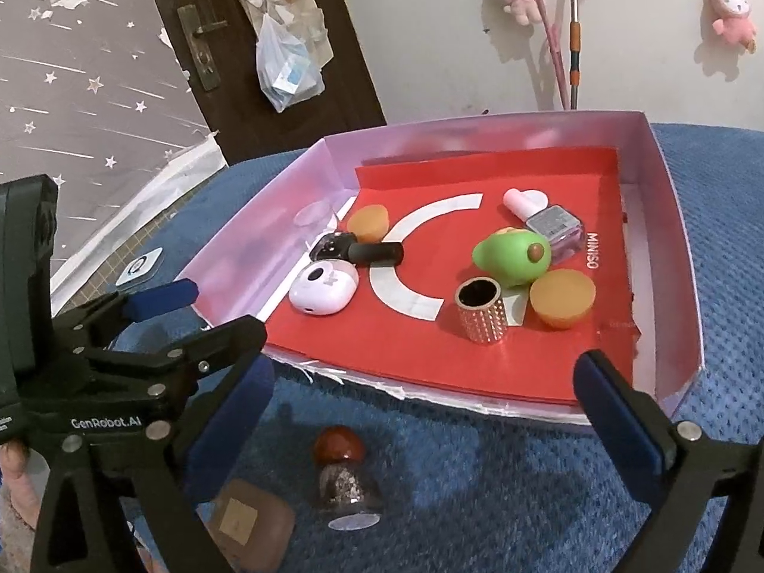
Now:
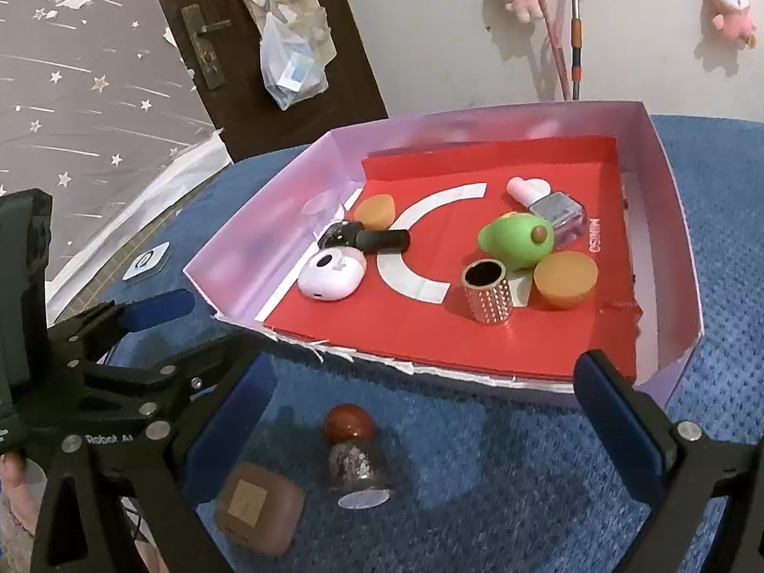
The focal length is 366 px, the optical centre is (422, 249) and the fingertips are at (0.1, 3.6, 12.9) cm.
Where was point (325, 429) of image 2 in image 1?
[315, 451]
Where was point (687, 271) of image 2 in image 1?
[687, 288]
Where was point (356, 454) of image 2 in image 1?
[346, 477]
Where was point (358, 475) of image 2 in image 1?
[348, 498]
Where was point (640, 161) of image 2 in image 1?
[640, 173]
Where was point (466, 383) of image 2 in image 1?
[458, 409]
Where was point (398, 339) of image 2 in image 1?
[389, 358]
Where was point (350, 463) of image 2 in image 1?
[340, 487]
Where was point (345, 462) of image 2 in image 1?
[335, 486]
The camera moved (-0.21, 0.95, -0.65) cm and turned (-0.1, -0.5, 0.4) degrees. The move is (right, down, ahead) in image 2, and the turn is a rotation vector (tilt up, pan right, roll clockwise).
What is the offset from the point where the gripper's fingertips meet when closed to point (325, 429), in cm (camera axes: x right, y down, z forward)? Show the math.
In image 1: (315, 451)
Lens distortion: too large to triangulate
Estimated depth ≈ 16.8 cm
Right of the camera ≈ -5.0 cm
Down from the camera ≈ 9.3 cm
Offset = (right, down, depth) - fingertips = (-5.0, 9.3, 16.8) - (0.1, 3.6, 12.9) = (-5.1, 5.7, 3.9) cm
Is that point where the fingertips would close? no
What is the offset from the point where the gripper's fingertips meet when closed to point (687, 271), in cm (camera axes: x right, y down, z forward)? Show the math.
In image 1: (687, 288)
Lens distortion: too large to triangulate
Estimated depth ≈ 12.0 cm
Right of the camera ≈ 10.8 cm
Down from the camera ≈ 0.9 cm
Offset = (right, down, depth) - fingertips = (10.8, 0.9, 12.0) - (0.1, 3.6, 12.9) = (10.7, -2.7, -0.9) cm
Is that point where the fingertips would close? no
